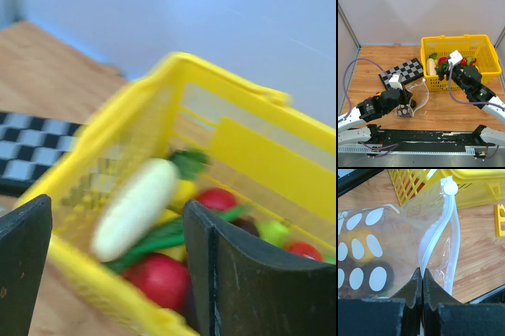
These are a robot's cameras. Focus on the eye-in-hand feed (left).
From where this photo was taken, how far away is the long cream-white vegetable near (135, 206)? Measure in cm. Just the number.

37.3

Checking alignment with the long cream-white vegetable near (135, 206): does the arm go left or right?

right

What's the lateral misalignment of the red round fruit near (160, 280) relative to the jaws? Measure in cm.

right by 4.4

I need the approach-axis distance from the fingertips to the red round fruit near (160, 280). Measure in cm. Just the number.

4.3

